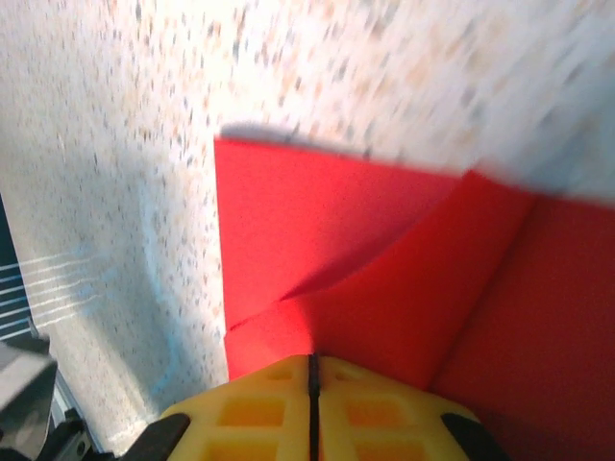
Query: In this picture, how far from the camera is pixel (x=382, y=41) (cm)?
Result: In camera coordinates, pixel (x=382, y=41) has a depth of 6.3 centimeters.
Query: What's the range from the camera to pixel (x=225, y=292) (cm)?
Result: In this image, the depth of pixel (x=225, y=292) is roughly 11.8 centimeters.
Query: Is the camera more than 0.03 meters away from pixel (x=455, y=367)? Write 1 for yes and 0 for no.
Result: 1
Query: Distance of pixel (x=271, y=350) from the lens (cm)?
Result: In camera coordinates, pixel (x=271, y=350) has a depth of 10.5 centimeters.
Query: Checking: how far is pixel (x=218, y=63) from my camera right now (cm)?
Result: The estimated depth of pixel (x=218, y=63) from the camera is 9.6 centimeters.
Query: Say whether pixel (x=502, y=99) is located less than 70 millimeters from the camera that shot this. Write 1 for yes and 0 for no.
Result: 1
